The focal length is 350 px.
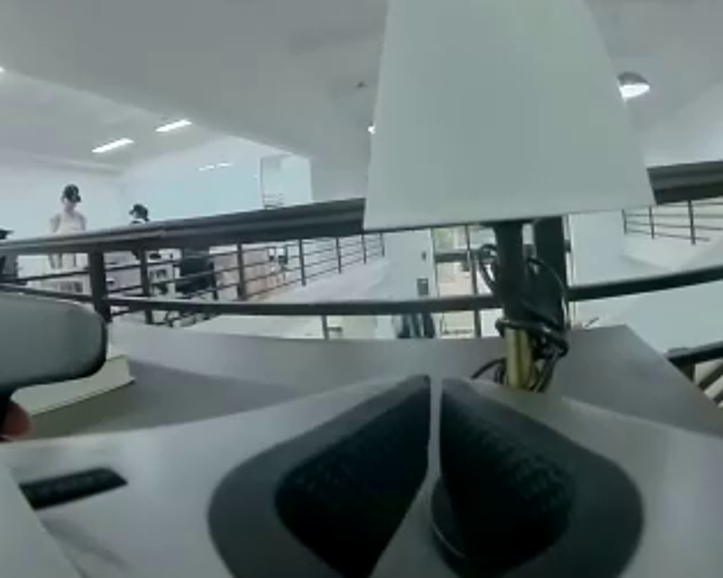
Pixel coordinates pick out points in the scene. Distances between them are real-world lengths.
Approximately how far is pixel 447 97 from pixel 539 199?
0.187ft

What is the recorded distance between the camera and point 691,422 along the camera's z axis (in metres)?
0.226

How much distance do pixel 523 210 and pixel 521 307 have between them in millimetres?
82

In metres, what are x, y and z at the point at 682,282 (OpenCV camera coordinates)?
(0.631, 0.024, 0.523)

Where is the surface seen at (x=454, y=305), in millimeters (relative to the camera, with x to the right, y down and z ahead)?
(192, 38, 722)

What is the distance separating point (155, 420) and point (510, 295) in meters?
0.472

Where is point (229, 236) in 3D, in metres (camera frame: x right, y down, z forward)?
(-0.325, -0.119, 0.848)

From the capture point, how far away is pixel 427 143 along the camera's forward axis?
0.429 ft

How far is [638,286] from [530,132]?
0.657m

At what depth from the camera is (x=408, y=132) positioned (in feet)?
0.448

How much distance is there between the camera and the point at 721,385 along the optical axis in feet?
5.272

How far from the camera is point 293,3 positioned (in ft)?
10.013

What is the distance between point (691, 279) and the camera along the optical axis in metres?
0.514

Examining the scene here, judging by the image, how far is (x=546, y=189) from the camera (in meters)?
0.112

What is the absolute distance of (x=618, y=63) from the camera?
3.478 m

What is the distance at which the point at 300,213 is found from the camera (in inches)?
29.81
